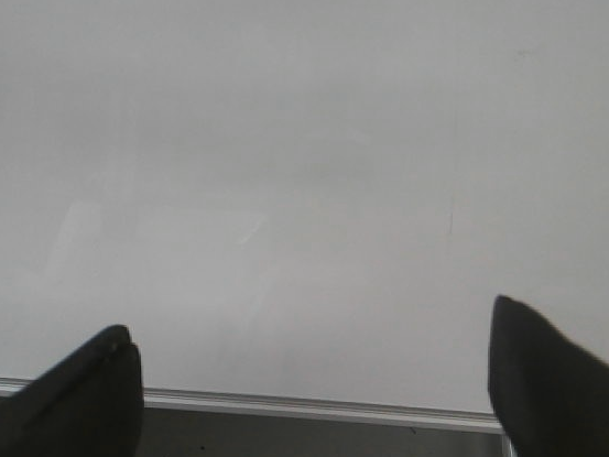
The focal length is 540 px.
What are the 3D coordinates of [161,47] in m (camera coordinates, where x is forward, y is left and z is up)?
(0.268, 0.071, 0.090)

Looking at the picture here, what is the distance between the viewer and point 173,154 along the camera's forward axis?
298mm

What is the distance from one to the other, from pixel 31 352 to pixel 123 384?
0.321 m

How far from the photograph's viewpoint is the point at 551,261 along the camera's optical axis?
1.043ft

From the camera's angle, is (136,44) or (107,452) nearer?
(107,452)

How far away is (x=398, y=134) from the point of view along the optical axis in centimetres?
28.3

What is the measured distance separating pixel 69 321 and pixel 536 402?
13.13 inches

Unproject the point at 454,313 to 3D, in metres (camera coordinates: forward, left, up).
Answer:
(0.344, -0.094, -0.053)

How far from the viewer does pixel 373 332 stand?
355 millimetres

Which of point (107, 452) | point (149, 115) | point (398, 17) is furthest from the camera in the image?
point (149, 115)

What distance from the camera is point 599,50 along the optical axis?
25.4 cm

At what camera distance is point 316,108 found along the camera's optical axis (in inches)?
10.98

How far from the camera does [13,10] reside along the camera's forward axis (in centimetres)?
26.4

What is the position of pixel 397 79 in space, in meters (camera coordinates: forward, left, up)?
(0.268, -0.046, 0.074)

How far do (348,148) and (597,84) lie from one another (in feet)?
0.408

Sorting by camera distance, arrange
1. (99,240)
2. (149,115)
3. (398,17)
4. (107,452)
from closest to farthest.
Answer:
(107,452), (398,17), (149,115), (99,240)

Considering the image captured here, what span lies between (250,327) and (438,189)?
0.500 ft

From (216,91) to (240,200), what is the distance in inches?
2.52

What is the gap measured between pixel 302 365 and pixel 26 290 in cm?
18.6

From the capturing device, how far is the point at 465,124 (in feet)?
0.911

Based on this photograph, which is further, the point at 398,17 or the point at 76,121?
the point at 76,121

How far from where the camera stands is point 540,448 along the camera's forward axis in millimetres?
98
